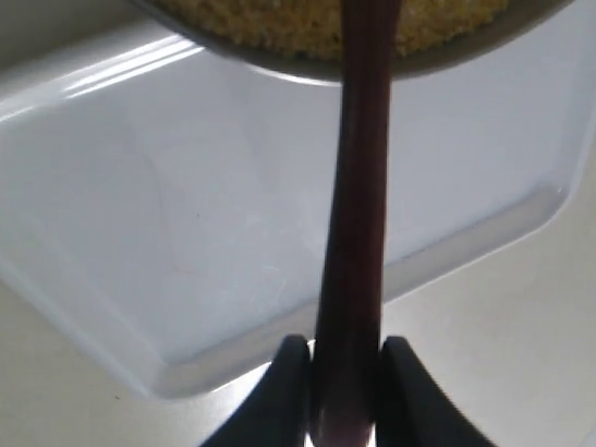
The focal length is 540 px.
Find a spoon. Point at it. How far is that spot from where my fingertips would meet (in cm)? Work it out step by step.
Where the fingertips would meet: at (344, 379), depth ≈ 12.0 cm
Spoon: at (347, 337), depth ≈ 10.5 cm
Ahead = object depth - fingertip depth = 10.5 - 12.0 = -1.5 cm
Right of the fingertips ≈ 0.1 cm
Down from the fingertips ≈ -1.2 cm
Distance = sqrt(ahead^2 + right^2 + down^2) = sqrt((-1.5)^2 + 0.1^2 + (-1.2)^2) = 1.9 cm
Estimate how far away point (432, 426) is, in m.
0.081
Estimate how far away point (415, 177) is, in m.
0.255
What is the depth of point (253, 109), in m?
0.189
